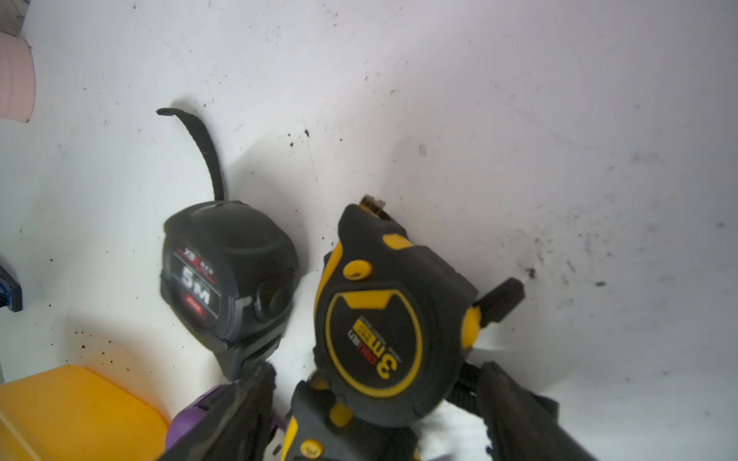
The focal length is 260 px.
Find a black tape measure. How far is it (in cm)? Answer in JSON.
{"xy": [229, 269], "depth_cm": 11.0}
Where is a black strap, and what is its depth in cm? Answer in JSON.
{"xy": [193, 123], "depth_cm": 16.5}
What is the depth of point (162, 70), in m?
0.19
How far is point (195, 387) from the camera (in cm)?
20.3
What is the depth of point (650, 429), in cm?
8.8
